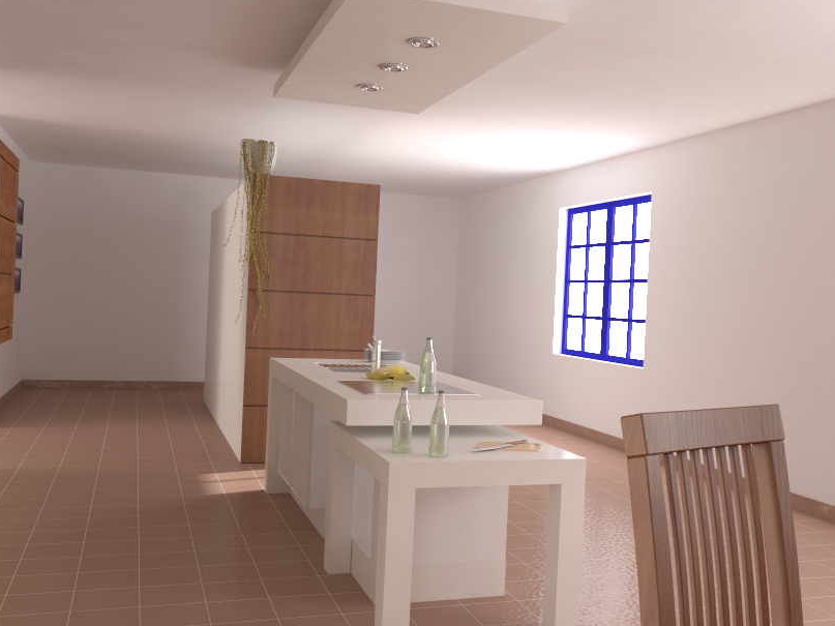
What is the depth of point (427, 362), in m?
3.826
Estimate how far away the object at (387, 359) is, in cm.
558.5
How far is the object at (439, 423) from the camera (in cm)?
324.3
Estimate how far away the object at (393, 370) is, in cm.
443.4
